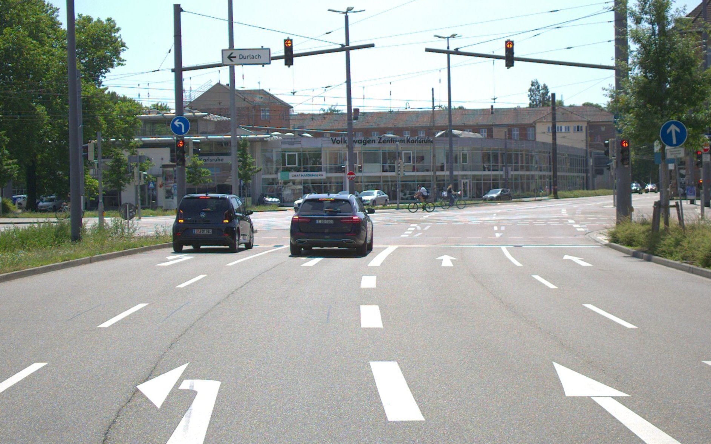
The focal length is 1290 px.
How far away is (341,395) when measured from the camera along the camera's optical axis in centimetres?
985

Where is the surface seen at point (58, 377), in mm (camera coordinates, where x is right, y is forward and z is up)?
(-2474, 10755, -1291)

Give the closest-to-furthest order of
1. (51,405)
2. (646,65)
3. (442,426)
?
(442,426), (51,405), (646,65)

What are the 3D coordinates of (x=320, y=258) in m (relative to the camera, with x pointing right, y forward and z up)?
(-0.78, 28.94, -0.81)

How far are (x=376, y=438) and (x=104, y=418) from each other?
190cm

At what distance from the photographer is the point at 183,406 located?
30.9 feet

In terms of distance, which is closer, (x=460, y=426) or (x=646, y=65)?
(x=460, y=426)

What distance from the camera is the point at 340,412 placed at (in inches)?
362

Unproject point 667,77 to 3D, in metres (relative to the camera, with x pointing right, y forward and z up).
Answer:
(7.63, 31.65, 3.53)

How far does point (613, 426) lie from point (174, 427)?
2.95 meters

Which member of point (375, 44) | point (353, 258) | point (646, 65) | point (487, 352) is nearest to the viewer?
point (487, 352)

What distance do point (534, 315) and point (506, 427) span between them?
7.88m

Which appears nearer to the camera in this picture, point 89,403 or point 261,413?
point 261,413

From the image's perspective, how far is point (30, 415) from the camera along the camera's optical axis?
9.00 m

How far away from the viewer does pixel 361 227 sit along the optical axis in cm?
3031

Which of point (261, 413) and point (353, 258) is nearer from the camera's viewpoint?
point (261, 413)

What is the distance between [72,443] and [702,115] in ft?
84.5

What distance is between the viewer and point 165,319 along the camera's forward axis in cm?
1543

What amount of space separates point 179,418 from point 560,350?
16.8 ft

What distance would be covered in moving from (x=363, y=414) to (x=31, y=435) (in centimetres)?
229

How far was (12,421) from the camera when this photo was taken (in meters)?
8.75

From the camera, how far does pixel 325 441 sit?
8.16 m

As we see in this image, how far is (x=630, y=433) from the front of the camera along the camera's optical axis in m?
8.41
